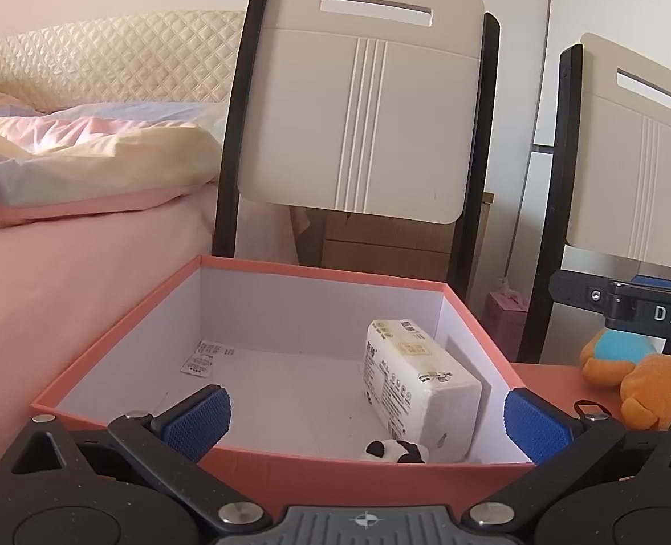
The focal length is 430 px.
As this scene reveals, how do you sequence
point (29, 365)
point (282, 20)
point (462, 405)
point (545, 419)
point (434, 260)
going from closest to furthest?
point (545, 419) → point (29, 365) → point (462, 405) → point (282, 20) → point (434, 260)

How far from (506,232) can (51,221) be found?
135.6 centimetres

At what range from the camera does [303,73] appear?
484 mm

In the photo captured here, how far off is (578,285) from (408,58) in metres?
0.401

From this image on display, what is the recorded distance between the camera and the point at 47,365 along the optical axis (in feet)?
0.663

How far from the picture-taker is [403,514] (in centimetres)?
5.8

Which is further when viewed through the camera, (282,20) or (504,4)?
(504,4)

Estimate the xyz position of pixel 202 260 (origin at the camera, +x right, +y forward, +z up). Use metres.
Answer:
(-0.154, 0.475, 0.015)

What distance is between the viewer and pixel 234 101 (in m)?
0.484

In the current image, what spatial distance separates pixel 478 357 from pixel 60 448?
331 mm

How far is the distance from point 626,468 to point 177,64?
1.373 m

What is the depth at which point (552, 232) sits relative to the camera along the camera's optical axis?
519 mm

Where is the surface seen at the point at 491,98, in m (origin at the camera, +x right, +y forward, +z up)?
(0.192, 0.482, 0.222)

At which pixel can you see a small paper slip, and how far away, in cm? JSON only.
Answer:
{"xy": [198, 361], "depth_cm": 45.5}

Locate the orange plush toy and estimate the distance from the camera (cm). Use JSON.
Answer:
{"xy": [656, 390], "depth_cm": 31.1}

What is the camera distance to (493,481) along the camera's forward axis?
17.7 cm

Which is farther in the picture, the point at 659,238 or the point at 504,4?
the point at 504,4

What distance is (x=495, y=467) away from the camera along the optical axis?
0.176 metres

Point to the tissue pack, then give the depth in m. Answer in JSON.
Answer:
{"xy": [417, 378], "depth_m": 0.319}

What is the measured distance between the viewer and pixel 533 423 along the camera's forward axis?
0.109m
